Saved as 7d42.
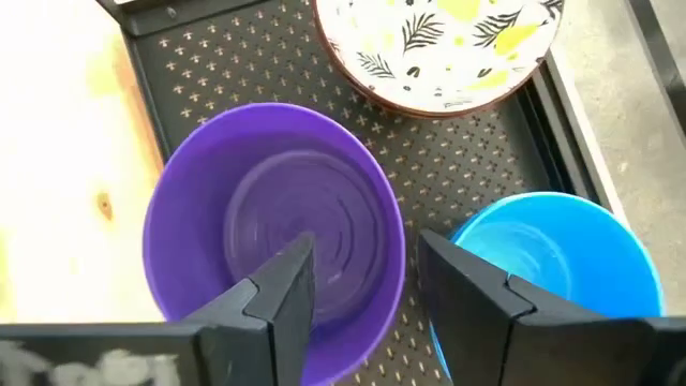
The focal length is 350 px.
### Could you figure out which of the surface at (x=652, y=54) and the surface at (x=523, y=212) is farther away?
The surface at (x=652, y=54).

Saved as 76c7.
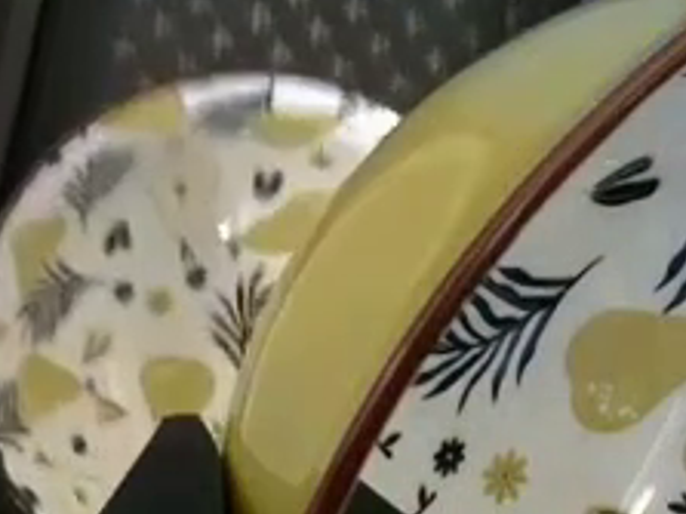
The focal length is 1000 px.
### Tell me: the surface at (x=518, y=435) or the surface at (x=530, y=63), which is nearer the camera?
The surface at (x=530, y=63).

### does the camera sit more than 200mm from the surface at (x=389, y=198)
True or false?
False.

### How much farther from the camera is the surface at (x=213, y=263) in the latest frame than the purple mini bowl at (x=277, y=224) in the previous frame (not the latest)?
42mm.

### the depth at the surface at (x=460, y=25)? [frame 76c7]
Roughly 272mm.

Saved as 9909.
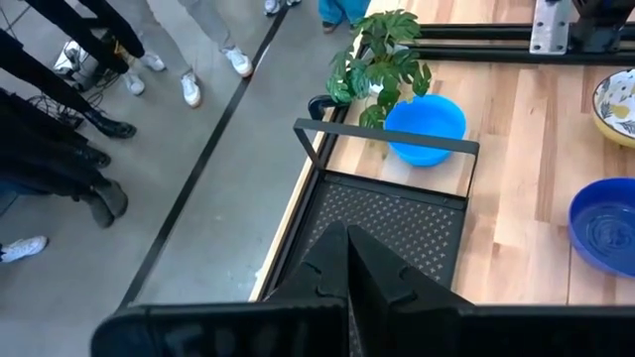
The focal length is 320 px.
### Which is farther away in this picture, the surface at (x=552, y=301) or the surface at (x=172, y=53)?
The surface at (x=172, y=53).

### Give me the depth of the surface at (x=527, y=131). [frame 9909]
Roughly 483mm.

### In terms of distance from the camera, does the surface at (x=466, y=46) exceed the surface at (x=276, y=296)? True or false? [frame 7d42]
True.

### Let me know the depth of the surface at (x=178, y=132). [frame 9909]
Roughly 2012mm.

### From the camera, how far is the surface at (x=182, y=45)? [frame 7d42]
Roughly 223mm.

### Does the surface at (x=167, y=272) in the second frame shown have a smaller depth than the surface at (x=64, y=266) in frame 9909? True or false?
True.

